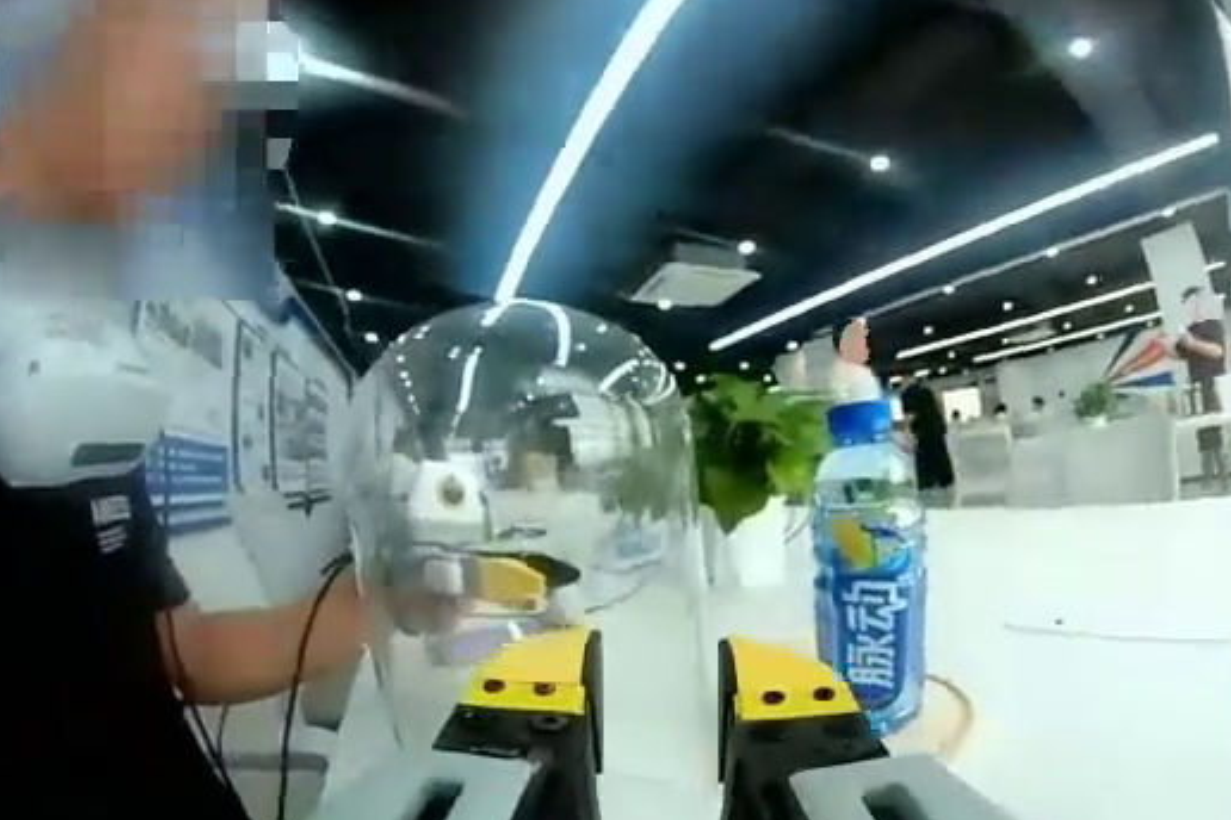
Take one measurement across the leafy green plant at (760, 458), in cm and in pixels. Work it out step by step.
Real size: about 17.6 cm
Edge pixels: (754, 379), (765, 505)
Size in the image = sqrt((765 - 754)^2 + (505 - 379)^2) = 126 px
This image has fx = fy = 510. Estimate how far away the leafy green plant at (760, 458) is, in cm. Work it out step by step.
Depth = focal length * real size / size in the image = 510 * 17.6 / 126 = 71.2 cm
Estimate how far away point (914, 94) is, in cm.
225.2
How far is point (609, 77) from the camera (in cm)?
194.4
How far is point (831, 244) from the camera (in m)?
3.881
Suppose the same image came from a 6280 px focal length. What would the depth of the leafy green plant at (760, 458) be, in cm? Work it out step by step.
Depth = focal length * real size / size in the image = 6280 * 17.6 / 126 = 877.2 cm
